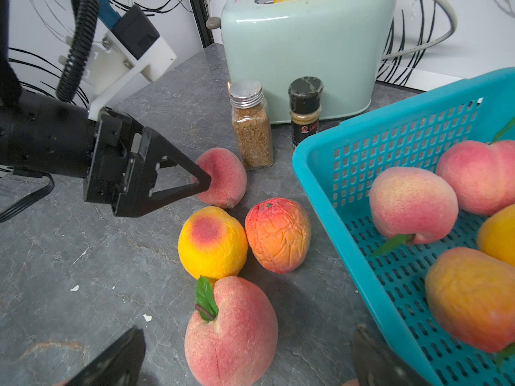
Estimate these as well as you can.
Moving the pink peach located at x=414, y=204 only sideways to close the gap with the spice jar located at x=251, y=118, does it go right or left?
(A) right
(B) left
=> (B) left
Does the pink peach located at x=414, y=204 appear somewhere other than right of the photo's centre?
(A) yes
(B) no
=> (B) no
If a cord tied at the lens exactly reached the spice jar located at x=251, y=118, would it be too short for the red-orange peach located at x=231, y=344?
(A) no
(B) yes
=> (A) no
